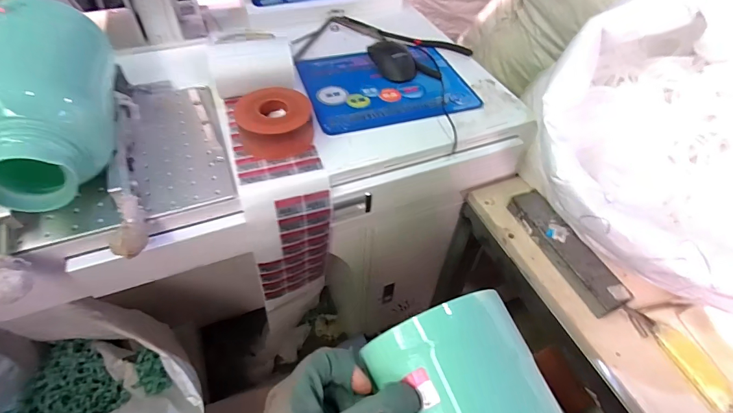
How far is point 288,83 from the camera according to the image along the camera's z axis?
0.566m

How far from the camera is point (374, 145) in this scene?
53.7 centimetres

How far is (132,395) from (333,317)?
0.507 metres

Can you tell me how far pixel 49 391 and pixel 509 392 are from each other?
0.912 m

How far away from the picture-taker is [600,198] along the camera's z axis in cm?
39.9

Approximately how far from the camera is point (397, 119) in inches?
22.11

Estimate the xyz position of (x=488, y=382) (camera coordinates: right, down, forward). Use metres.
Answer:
(0.096, 0.139, 0.304)

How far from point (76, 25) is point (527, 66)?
2.966 feet

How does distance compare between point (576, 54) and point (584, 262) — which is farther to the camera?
point (584, 262)

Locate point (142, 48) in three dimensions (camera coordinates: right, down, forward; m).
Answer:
(-0.372, -0.262, 0.638)

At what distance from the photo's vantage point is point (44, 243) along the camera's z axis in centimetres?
40.2

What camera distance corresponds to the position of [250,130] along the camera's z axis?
0.481 m

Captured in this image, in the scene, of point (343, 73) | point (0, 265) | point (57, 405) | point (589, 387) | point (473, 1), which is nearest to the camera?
point (0, 265)

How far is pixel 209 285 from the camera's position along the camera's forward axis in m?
0.935

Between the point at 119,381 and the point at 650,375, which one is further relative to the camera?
the point at 119,381

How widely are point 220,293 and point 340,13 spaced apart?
2.297 ft

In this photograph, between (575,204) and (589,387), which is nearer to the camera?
(575,204)

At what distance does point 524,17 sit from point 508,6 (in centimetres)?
7.3

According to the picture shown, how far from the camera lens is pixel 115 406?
78.4 cm

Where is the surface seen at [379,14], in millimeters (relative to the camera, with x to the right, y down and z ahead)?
(27, -394, 790)

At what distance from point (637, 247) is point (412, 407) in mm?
277

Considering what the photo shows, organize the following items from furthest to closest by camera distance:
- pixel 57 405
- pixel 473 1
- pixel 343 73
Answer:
pixel 473 1, pixel 57 405, pixel 343 73

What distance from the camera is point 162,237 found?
44.1cm
